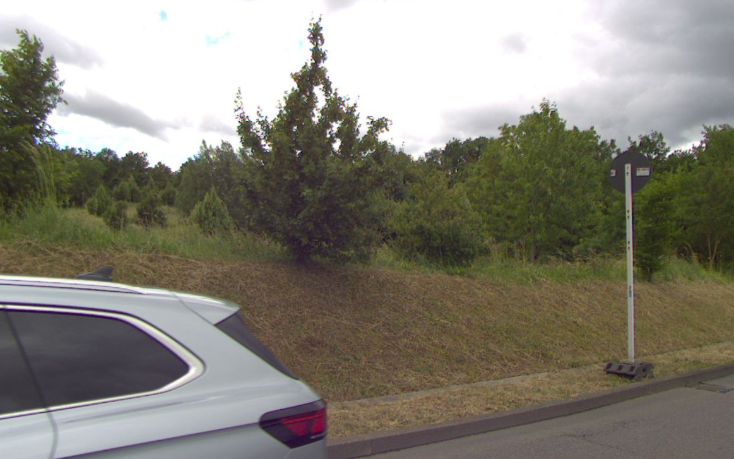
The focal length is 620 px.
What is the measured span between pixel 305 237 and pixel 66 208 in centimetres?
337

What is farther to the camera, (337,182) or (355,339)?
(337,182)

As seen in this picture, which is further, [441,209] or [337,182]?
[441,209]

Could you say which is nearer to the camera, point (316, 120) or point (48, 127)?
point (316, 120)

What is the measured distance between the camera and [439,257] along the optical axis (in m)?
12.8

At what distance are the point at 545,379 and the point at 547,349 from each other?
7.19ft

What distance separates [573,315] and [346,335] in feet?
33.3

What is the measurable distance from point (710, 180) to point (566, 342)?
71.2 feet

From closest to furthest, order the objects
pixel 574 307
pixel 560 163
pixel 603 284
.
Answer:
pixel 574 307, pixel 603 284, pixel 560 163

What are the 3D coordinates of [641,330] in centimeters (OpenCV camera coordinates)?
(540, 193, 1272)

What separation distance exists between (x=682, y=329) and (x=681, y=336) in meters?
0.50

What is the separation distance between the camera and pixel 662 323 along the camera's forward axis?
1371 cm

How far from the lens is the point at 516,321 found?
10.7m

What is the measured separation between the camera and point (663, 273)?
1830 cm

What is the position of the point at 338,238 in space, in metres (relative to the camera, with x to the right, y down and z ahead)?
(-0.48, 0.14, 10.22)

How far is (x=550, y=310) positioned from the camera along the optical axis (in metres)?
11.8

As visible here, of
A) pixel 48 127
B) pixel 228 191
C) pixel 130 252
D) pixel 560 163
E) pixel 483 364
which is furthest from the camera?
pixel 228 191

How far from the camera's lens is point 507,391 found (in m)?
7.30

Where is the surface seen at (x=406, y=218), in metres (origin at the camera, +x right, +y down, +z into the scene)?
(0.76, -0.20, 12.36)

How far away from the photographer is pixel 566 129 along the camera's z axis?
56.6ft

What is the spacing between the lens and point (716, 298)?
707 inches

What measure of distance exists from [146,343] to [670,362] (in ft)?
29.3

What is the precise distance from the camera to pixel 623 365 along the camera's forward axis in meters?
8.94
